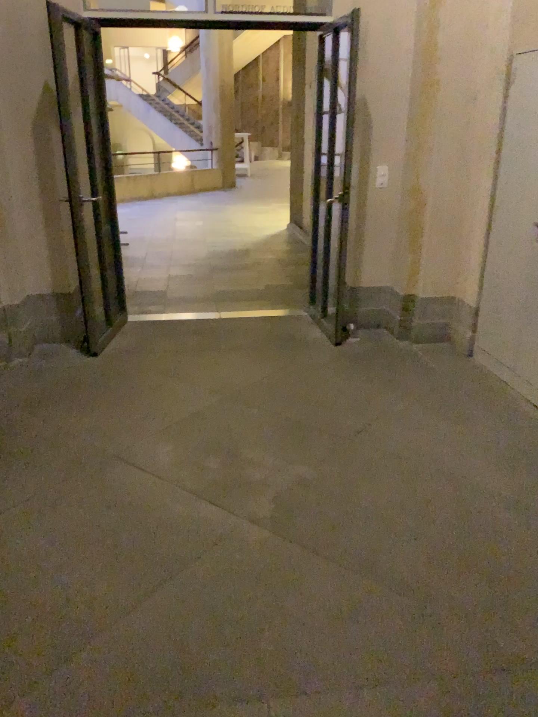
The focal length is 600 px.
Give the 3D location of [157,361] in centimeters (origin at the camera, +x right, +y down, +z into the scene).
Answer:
(-74, 7, 401)

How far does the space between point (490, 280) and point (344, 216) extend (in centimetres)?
125

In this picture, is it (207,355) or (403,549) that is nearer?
(403,549)

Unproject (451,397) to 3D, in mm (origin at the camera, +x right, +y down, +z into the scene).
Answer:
(1066, 274, 3471)

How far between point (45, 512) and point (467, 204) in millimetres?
3217

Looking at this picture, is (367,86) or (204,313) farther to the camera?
(204,313)

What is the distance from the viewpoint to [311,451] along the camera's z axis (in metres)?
2.93

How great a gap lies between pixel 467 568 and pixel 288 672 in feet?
2.60

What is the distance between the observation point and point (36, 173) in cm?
414

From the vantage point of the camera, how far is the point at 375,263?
4.47 meters

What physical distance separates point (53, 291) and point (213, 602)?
2.92m

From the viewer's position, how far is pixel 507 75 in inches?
138

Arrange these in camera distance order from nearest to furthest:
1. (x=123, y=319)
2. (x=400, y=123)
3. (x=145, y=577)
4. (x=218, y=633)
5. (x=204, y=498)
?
(x=218, y=633) → (x=145, y=577) → (x=204, y=498) → (x=400, y=123) → (x=123, y=319)

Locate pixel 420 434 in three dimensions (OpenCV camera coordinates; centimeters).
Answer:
(79, 43, 308)

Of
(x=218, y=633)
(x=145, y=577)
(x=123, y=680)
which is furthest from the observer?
(x=145, y=577)

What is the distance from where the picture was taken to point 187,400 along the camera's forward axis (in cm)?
344

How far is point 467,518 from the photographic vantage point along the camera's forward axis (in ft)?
7.95

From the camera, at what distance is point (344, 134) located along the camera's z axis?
4.42 meters

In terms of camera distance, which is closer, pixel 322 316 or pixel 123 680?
pixel 123 680

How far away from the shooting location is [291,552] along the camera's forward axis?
2.24 meters

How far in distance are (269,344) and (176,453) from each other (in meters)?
1.58

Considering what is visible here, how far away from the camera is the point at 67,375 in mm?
3785

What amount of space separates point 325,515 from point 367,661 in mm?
719
